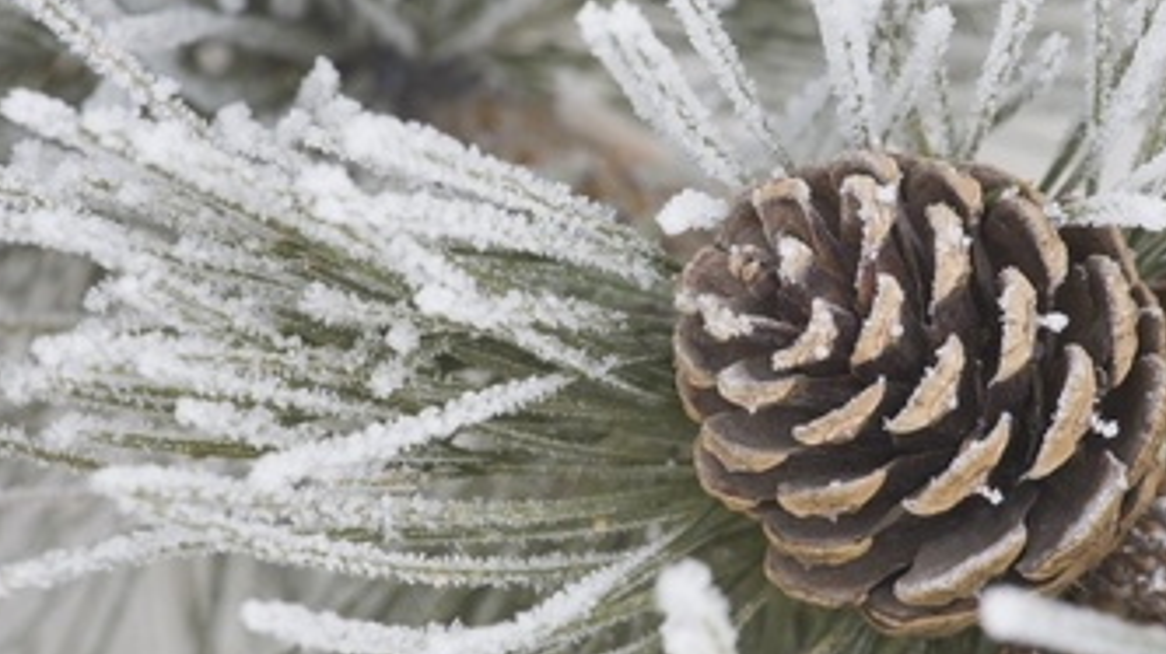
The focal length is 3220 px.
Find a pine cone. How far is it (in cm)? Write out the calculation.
Location: (922, 386)
Endpoints: (684, 271), (1150, 494)
Size in the image = √((1150 − 684)² + (494 − 271)²) = 517 px
Physical size ≈ 5.8 cm
Depth = focal length × physical size ÷ size in the image = 3220 × 5.8 ÷ 517 = 36.1 cm
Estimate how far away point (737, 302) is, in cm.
36.4
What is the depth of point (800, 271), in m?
0.36
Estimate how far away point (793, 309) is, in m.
0.36
